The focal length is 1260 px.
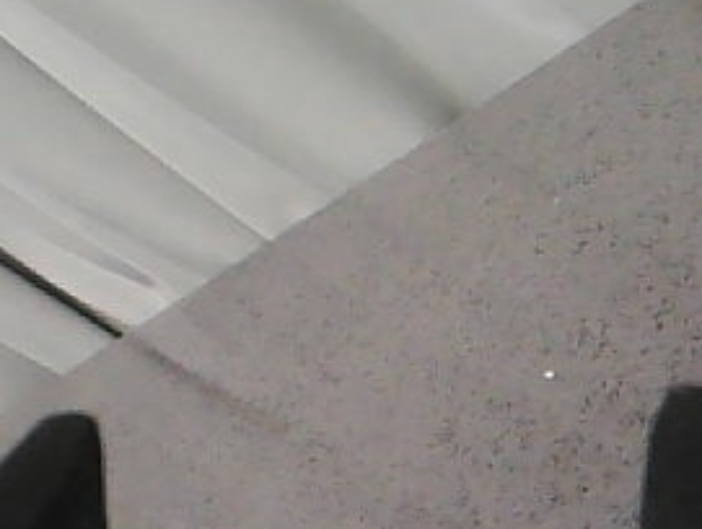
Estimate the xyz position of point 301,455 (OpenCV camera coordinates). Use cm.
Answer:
(-2.5, 9.6, 65.7)

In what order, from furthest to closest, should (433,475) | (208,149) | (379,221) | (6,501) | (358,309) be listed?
(208,149) → (379,221) → (358,309) → (433,475) → (6,501)

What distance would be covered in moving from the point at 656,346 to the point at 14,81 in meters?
0.523

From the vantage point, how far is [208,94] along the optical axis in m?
0.777

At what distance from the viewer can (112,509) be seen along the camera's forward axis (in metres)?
0.832

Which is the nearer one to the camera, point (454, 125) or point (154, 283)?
point (454, 125)

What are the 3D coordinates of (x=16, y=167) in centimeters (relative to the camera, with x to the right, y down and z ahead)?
(-23.0, -6.7, 87.9)

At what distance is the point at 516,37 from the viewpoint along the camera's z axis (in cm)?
69.0

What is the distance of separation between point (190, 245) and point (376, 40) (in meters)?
0.250

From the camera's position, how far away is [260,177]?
2.734 feet

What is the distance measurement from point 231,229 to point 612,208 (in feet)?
1.323

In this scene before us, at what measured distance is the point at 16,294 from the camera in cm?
106.2

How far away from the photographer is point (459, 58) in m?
0.723

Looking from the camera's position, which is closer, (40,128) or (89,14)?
(89,14)

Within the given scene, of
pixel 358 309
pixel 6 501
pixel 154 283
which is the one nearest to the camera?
pixel 6 501

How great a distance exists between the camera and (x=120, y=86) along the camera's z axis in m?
0.797

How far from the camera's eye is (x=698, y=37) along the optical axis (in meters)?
0.567

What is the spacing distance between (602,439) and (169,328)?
1.800ft

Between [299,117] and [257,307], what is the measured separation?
0.436ft

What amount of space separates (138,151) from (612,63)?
370 millimetres

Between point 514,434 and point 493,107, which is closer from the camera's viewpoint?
point 514,434

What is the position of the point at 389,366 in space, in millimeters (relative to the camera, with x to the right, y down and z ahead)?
(19, 50, 631)

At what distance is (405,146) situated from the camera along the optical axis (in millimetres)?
775
